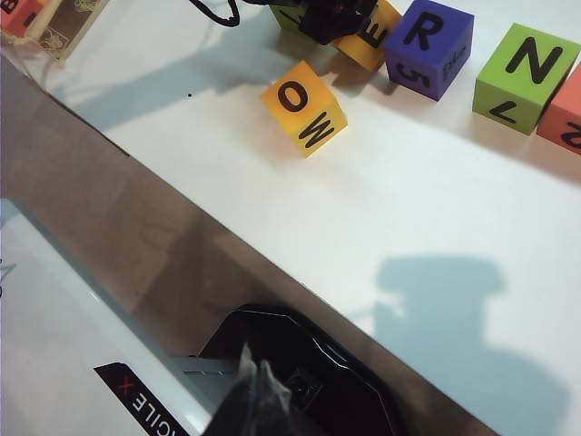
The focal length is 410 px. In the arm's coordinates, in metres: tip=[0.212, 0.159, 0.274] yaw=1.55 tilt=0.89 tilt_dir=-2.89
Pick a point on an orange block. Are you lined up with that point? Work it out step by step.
Orange block: at (559, 126)
Going straight down, the gripper lands at: (388, 355)
Gap right in the picture ≈ 0.134 m
Gap up in the picture ≈ 0.162 m
Picture right, in the arm's axes = (cos(yaw), sin(yaw)) = (cos(1.55), sin(1.55)) = (0.021, 1.000)
Picture up, in the arm's axes = (-sin(yaw), cos(yaw)) = (-1.000, 0.021)
Move = gap right * picture right + gap up * picture up = 0.134 * (0.021, 1.000) + 0.162 * (-1.000, 0.021) = (-0.159, 0.137) m
New position = tip + move = (0.212, 0.159) + (-0.159, 0.137) = (0.053, 0.296) m
Distance to move = sqrt((-0.159)^2 + 0.137^2) = 0.210 m
Lined up (within 0.02 m)? 0.210 >= 0.02, so no
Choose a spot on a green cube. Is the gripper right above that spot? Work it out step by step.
Green cube: at (531, 61)
Going straight down, the gripper lands at: (388, 355)
Gap right in the picture ≈ 0.116 m
Gap up in the picture ≈ 0.202 m
Picture right, in the arm's axes = (cos(yaw), sin(yaw)) = (cos(1.55), sin(1.55)) = (0.021, 1.000)
Picture up, in the arm's axes = (-sin(yaw), cos(yaw)) = (-1.000, 0.021)
Move = gap right * picture right + gap up * picture up = 0.116 * (0.021, 1.000) + 0.202 * (-1.000, 0.021) = (-0.200, 0.120) m
New position = tip + move = (0.212, 0.159) + (-0.200, 0.120) = (0.012, 0.279) m
Distance to move = sqrt((-0.200)^2 + 0.120^2) = 0.233 m
Lined up (within 0.02 m)? 0.233 >= 0.02, so no
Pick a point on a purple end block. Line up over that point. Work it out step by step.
Purple end block: at (428, 45)
Going straight down, the gripper lands at: (388, 355)
Gap right in the picture ≈ 0.048 m
Gap up in the picture ≈ 0.231 m
Picture right, in the arm's axes = (cos(yaw), sin(yaw)) = (cos(1.55), sin(1.55)) = (0.021, 1.000)
Picture up, in the arm's axes = (-sin(yaw), cos(yaw)) = (-1.000, 0.021)
Move = gap right * picture right + gap up * picture up = 0.048 * (0.021, 1.000) + 0.231 * (-1.000, 0.021) = (-0.230, 0.053) m
New position = tip + move = (0.212, 0.159) + (-0.230, 0.053) = (-0.018, 0.212) m
Distance to move = sqrt((-0.230)^2 + 0.053^2) = 0.236 m
Lined up before moving (within 0.02 m)? 0.236 >= 0.02, so no
